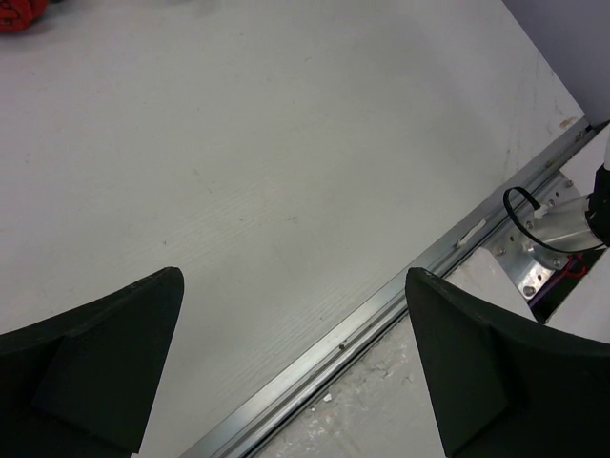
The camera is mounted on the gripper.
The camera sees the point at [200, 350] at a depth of 33.3 cm.
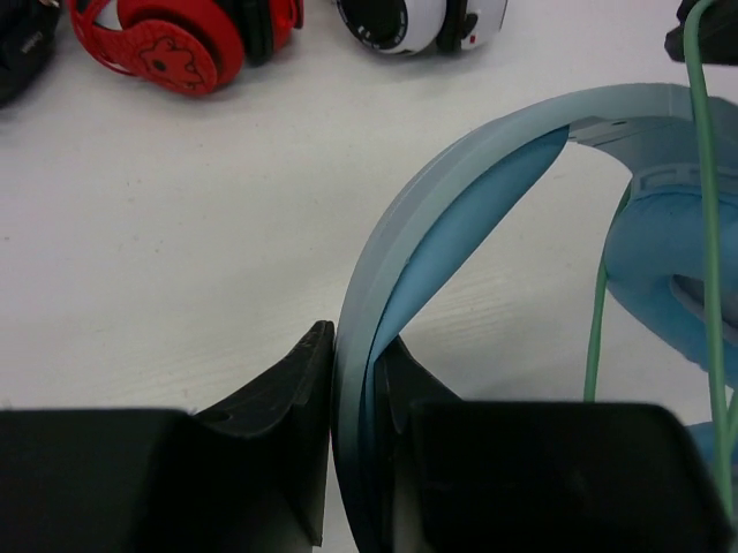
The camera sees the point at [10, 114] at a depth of 33.5 cm.
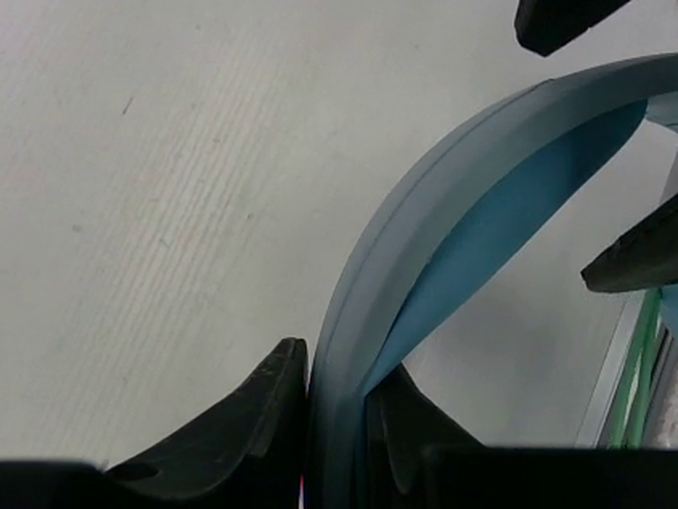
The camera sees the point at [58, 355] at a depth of 28.1 cm.
